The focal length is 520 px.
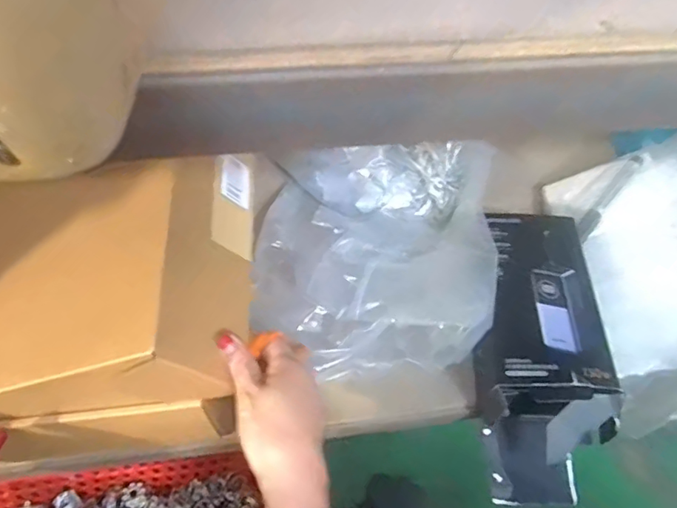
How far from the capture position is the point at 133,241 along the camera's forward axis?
385 millimetres

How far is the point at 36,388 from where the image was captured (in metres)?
0.348

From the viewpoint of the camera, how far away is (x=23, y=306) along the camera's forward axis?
39.1 centimetres

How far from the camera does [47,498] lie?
0.536 m

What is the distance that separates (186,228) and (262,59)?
0.892 feet

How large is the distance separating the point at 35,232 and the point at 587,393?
44.7cm

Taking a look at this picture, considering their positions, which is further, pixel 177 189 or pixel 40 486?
pixel 40 486

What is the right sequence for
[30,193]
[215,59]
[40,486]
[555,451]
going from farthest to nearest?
[40,486] > [30,193] > [555,451] > [215,59]

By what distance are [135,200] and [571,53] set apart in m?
0.335

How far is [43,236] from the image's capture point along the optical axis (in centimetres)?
42.0

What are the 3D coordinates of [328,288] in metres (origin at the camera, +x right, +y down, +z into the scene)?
(-0.008, 0.032, 0.483)

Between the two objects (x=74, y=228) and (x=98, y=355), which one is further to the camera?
(x=74, y=228)

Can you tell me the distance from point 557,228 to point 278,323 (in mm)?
285

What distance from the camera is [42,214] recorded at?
1.411ft

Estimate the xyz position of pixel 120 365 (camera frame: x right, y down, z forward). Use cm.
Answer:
(-13.5, 6.9, 33.7)

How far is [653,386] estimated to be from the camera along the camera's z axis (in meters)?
0.447

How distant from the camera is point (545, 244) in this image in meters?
0.487

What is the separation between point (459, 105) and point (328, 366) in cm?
33.8

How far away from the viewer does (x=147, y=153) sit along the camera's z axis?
0.166 metres

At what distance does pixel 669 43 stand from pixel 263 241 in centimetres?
42.7

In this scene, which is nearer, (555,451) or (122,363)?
(122,363)

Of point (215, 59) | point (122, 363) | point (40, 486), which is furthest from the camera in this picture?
point (40, 486)

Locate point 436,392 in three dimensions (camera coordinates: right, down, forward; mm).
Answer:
(93, 131, 489)
